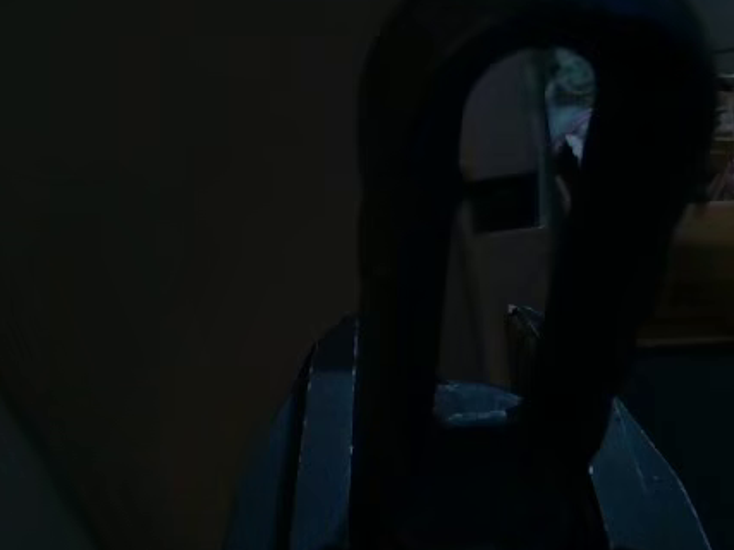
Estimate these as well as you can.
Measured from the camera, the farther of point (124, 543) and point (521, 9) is point (124, 543).
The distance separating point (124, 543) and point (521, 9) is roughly thirty-four inches.
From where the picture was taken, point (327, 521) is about three inches away.
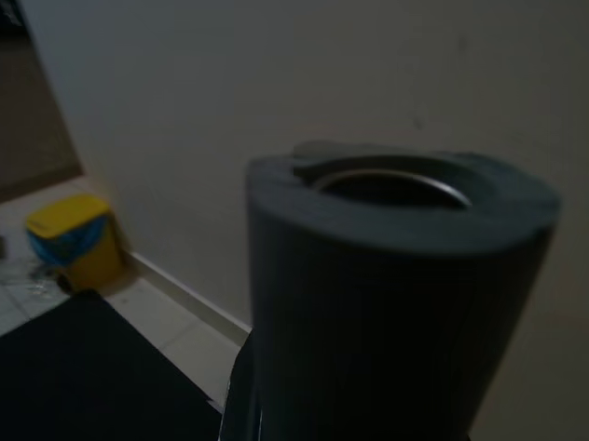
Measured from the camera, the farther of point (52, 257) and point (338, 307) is point (52, 257).
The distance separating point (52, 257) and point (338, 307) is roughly fifty inches.
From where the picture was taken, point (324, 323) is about four inches away.
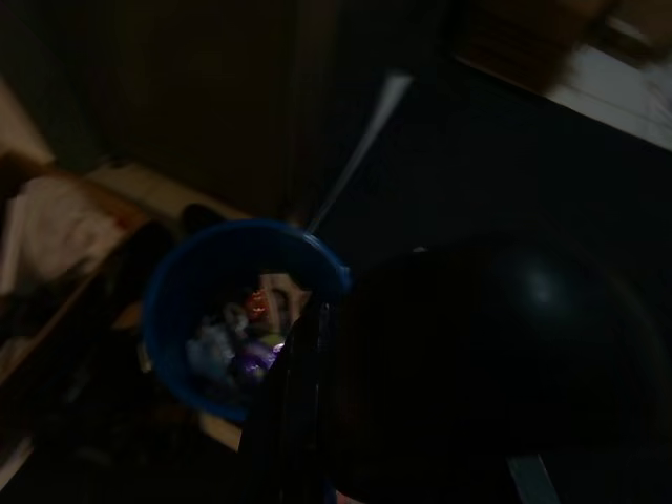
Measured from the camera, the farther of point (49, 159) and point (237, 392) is point (49, 159).
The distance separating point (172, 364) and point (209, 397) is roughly three inches.
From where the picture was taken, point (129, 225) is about thirty inches away.
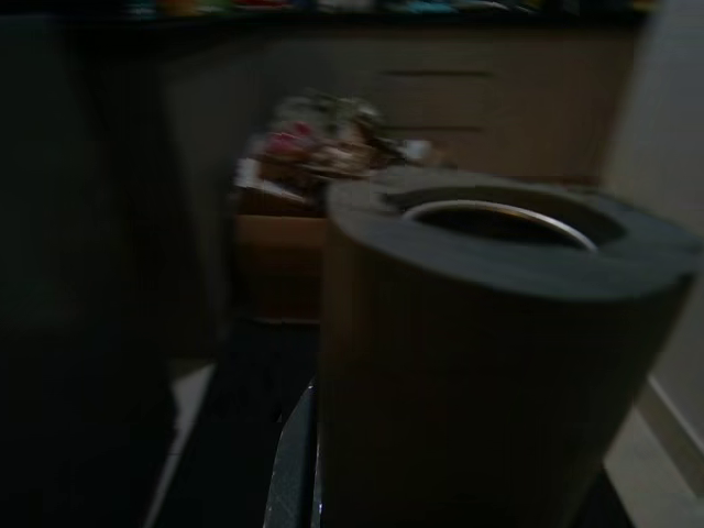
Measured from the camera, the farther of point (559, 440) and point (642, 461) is point (642, 461).
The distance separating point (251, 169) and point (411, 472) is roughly forty-eight inches.
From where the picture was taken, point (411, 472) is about three inches away.
